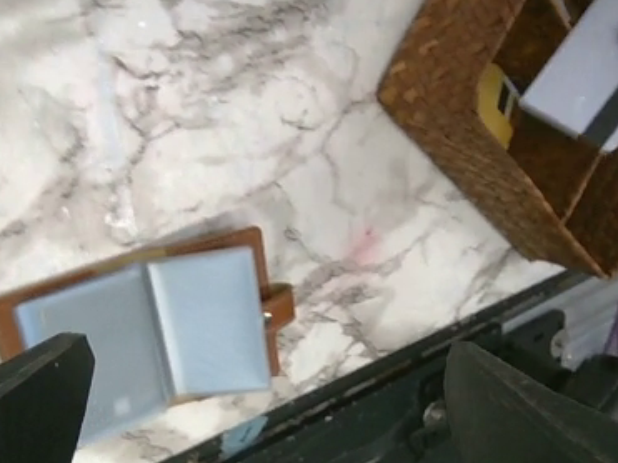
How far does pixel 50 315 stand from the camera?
0.33 metres

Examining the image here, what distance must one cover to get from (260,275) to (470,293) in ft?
0.80

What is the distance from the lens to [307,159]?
1.393 ft

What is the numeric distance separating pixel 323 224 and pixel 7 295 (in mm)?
206

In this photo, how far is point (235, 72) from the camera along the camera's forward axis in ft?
1.25

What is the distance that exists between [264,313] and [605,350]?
19.66 inches

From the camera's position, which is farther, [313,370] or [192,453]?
[313,370]

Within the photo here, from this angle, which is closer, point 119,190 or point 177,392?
point 119,190

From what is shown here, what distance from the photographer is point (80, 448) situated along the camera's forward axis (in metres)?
0.37

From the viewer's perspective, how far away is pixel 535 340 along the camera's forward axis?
2.062 ft

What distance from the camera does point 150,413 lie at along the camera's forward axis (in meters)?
0.38

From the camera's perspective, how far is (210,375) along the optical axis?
0.39 metres

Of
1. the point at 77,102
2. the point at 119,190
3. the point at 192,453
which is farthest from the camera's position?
the point at 192,453

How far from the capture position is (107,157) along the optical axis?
13.55 inches

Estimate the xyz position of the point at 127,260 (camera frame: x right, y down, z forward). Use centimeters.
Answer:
(-10.2, 1.6, 36.2)

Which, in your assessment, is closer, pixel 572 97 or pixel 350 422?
pixel 572 97

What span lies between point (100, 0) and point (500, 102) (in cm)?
32.0

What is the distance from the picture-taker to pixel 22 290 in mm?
330

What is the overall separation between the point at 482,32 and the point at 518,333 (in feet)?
1.03

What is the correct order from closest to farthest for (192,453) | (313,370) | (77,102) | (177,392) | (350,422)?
1. (77,102)
2. (177,392)
3. (192,453)
4. (313,370)
5. (350,422)

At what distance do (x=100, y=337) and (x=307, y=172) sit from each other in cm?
16.7

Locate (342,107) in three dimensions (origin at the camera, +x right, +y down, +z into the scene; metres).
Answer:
(0.021, -0.080, 0.433)

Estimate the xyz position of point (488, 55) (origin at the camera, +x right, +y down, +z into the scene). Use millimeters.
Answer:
(105, -102, 391)
